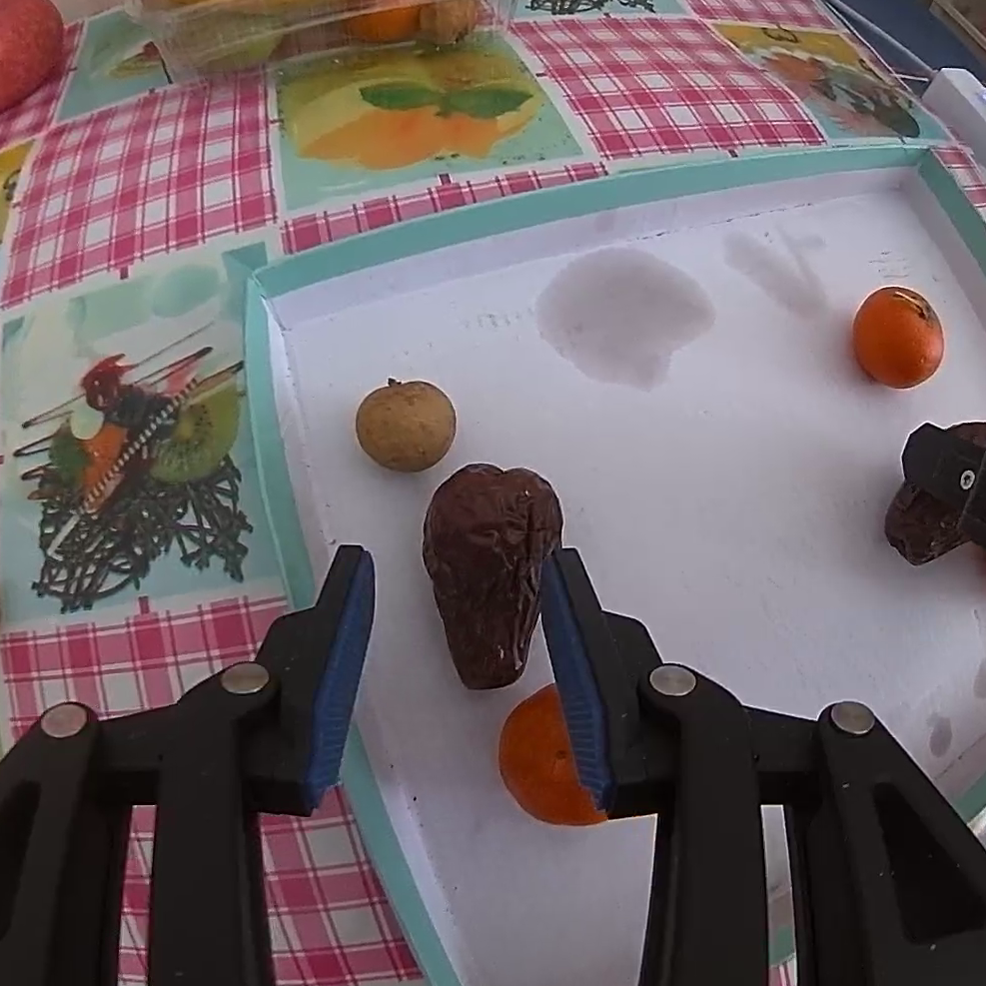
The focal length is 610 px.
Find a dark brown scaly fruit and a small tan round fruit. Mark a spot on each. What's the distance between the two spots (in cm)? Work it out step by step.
Dark brown scaly fruit: at (493, 525), depth ≈ 13.6 cm
Small tan round fruit: at (404, 422), depth ≈ 15.4 cm
Offset in the image plane ≈ 3.1 cm
Depth offset = 15.4 − 13.6 = 1.8 cm
Total distance = √(offset in the image plane² + depth offset²) = √(3.1² + 1.8²) = 3.6 cm
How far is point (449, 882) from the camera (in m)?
0.12
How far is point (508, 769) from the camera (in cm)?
12.2
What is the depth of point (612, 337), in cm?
18.8
